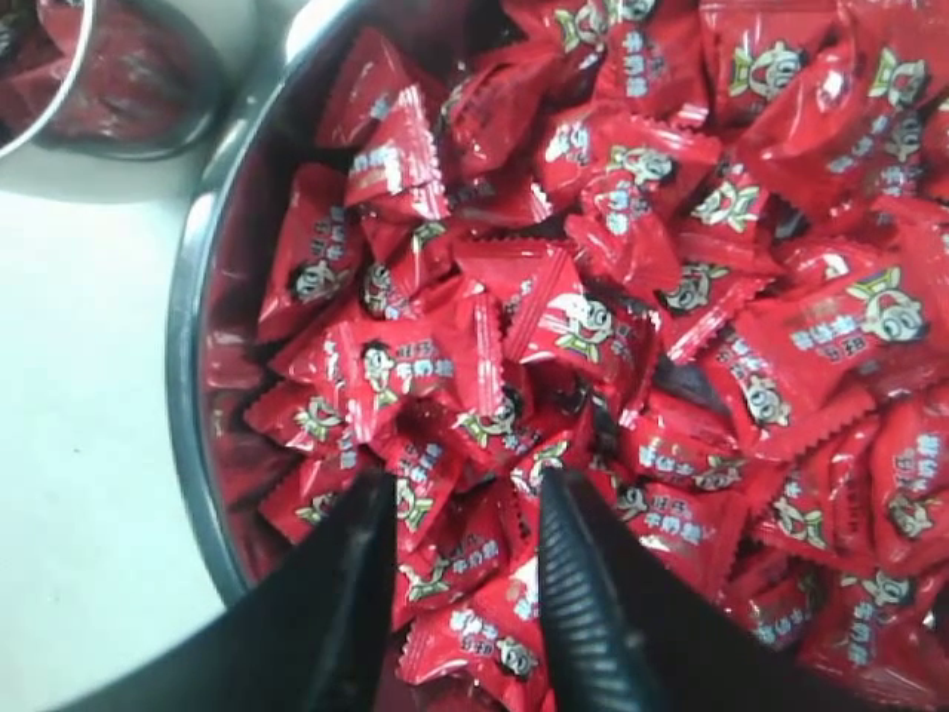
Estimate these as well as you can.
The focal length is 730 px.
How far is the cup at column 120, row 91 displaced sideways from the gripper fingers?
6.4 cm left.
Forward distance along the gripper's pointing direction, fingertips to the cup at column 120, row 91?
4.3 cm.
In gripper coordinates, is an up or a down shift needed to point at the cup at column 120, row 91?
Up.
